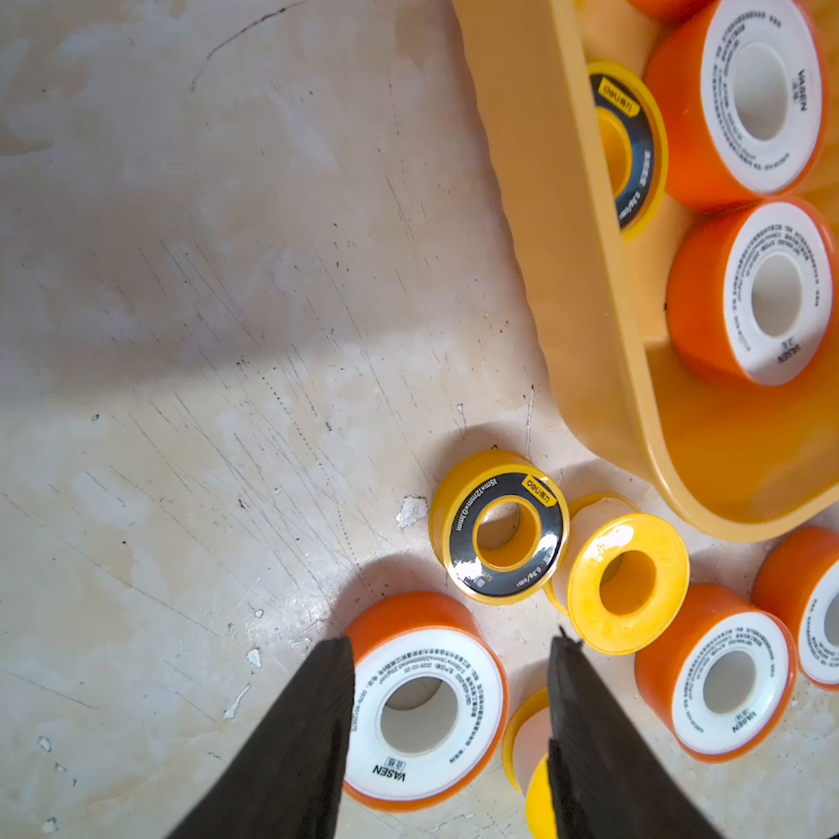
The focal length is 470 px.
Aligning the claw with the white roll at pixel (421, 720) in the gripper frame takes 0.7 cm to the left and 9.4 cm down.
The depth of the white roll at pixel (421, 720) is 18.0 cm.
